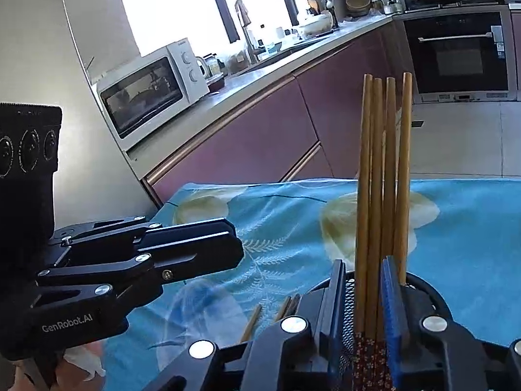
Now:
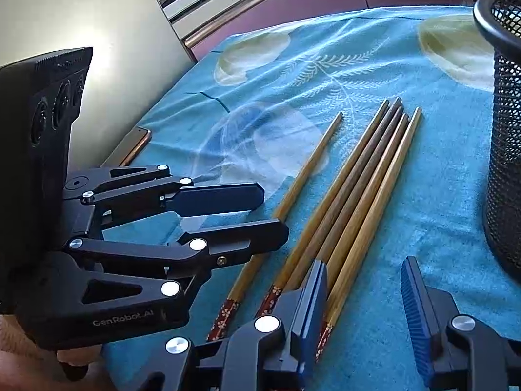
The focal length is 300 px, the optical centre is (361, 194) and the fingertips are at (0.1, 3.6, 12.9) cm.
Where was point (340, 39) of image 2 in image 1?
[263, 222]
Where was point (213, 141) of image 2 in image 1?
[176, 310]
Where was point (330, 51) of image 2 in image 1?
[255, 234]
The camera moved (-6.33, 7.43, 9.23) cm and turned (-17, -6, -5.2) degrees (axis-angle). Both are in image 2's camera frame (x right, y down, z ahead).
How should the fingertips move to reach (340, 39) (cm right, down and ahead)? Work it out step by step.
Match in image 1: (263, 222)
Lens distortion: too large to triangulate
Depth by eye ~ 27.9 cm
Right of the camera ~ -2.2 cm
Down from the camera ~ -15.9 cm
From the fingertips = (right, down, depth) - fingertips = (-2.2, -15.9, 27.9) - (0.1, 3.6, 12.9) = (-2.3, -19.5, 15.0) cm
Is that point where the fingertips would close? no
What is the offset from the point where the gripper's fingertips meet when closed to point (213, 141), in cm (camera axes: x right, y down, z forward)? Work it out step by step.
Match in image 1: (176, 310)
Lens distortion: too large to triangulate
Depth by eye ~ 24.4 cm
Right of the camera ~ -13.4 cm
Down from the camera ~ -4.8 cm
From the fingertips = (right, down, depth) - fingertips = (-13.4, -4.8, 24.4) - (0.1, 3.6, 12.9) = (-13.5, -8.4, 11.5) cm
Is that point where the fingertips would close? no
